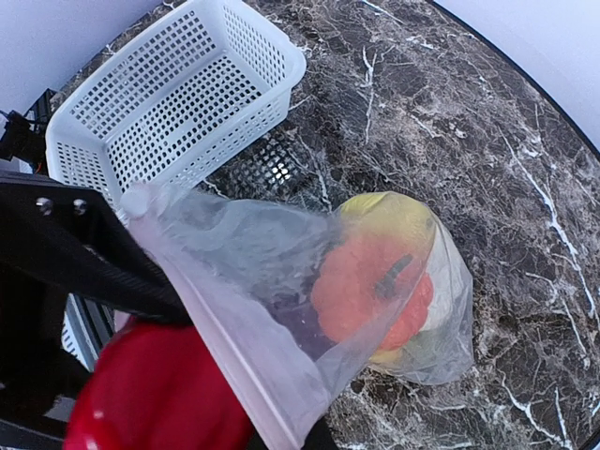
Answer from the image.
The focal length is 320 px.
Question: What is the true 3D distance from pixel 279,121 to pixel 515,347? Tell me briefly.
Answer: The distance of pixel 279,121 from pixel 515,347 is about 40.3 centimetres.

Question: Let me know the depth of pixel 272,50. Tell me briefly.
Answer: In this image, the depth of pixel 272,50 is roughly 34.8 centimetres.

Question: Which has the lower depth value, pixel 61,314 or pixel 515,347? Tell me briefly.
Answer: Weighing pixel 61,314 against pixel 515,347 for camera distance, the nearer is pixel 61,314.

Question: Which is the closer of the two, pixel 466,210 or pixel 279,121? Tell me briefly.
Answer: Of pixel 466,210 and pixel 279,121, nearest the camera position is pixel 466,210.

